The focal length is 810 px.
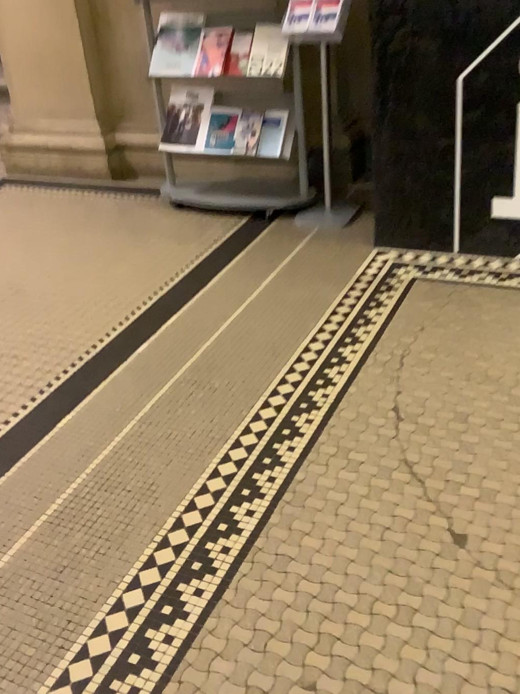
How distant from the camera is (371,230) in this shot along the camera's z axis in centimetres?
317

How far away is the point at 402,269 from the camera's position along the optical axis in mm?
2900

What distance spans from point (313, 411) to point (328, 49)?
1.88m

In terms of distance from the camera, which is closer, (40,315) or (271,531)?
(271,531)

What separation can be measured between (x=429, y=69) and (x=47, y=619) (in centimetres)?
207

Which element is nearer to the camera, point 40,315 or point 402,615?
point 402,615

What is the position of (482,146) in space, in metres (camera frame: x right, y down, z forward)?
(0.76, -0.69, 2.77)

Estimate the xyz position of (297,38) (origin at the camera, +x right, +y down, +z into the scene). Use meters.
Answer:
(0.15, -1.18, 3.05)

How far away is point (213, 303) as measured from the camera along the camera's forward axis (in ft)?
9.27

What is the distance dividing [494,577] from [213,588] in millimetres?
564

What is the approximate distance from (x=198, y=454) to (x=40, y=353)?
789 mm

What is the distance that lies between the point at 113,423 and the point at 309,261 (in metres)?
1.13

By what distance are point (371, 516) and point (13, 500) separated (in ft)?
2.84

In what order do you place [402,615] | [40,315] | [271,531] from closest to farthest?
[402,615] → [271,531] → [40,315]

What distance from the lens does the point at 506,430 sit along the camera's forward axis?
6.80ft

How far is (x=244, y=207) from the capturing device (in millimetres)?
3597

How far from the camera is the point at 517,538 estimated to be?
1762mm

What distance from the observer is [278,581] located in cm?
172

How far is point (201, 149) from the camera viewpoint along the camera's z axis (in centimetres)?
350

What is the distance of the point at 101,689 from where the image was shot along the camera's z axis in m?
1.53

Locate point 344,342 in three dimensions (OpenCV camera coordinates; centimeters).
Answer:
(26, -2, 252)

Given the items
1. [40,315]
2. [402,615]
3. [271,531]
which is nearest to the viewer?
[402,615]
